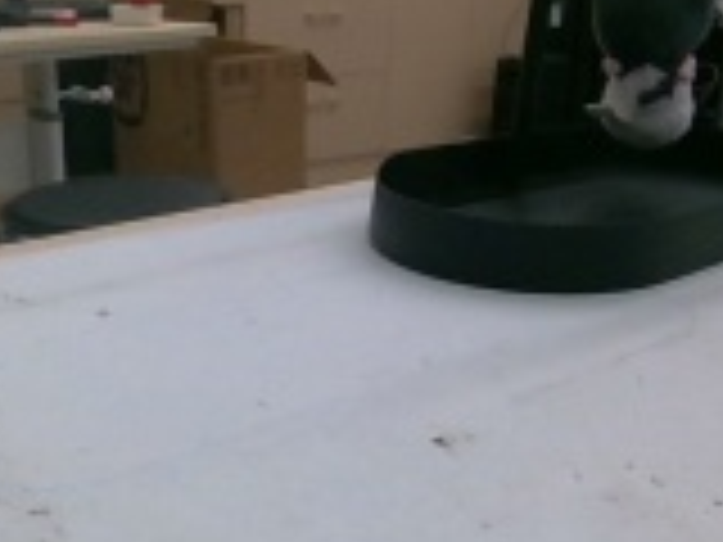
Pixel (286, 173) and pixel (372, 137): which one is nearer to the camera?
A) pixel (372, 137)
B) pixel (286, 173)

B) pixel (286, 173)

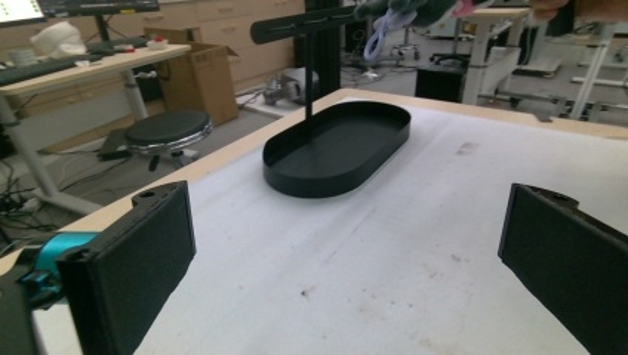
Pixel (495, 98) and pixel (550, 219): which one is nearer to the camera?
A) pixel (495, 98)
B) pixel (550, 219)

B) pixel (550, 219)

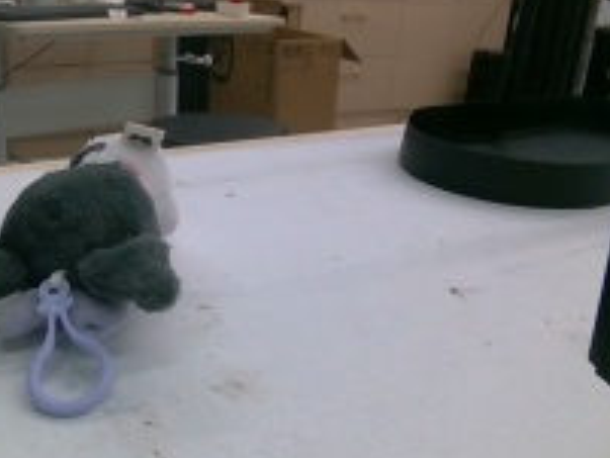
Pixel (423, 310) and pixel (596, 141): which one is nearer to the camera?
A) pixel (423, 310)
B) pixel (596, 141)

A) pixel (423, 310)

